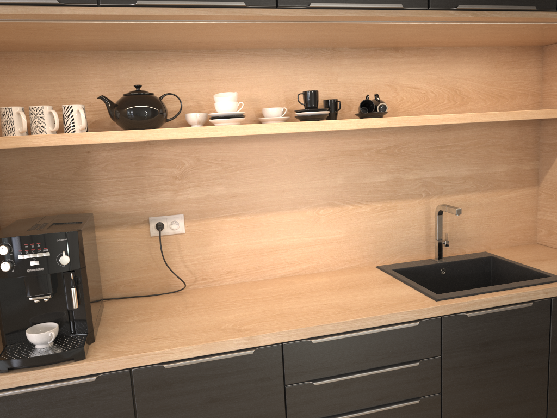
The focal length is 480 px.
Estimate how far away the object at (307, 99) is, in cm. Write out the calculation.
Edge pixels: (296, 97), (318, 97)
Real size ≈ 8.9 cm
Size in the image = 318 - 296 = 22 px
Distance = focal length · real size / size in the image = 480 · 8.9 / 22 = 194.2 cm
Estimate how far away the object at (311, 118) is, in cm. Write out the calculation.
Edge pixels: (294, 116), (328, 115)
Real size ≈ 14.0 cm
Size in the image = √((328 - 294)² + (116 - 115)²) = 34 px
Distance = focal length · real size / size in the image = 480 · 14.0 / 34 = 197.6 cm
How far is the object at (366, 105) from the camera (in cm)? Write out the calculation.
Edge pixels: (367, 94), (367, 112)
Real size ≈ 7.9 cm
Size in the image = 112 - 94 = 18 px
Distance = focal length · real size / size in the image = 480 · 7.9 / 18 = 210.7 cm
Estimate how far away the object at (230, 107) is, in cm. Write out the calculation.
Edge pixels: (214, 106), (242, 105)
Real size ≈ 11.3 cm
Size in the image = √((242 - 214)² + (106 - 105)²) = 28 px
Distance = focal length · real size / size in the image = 480 · 11.3 / 28 = 193.7 cm
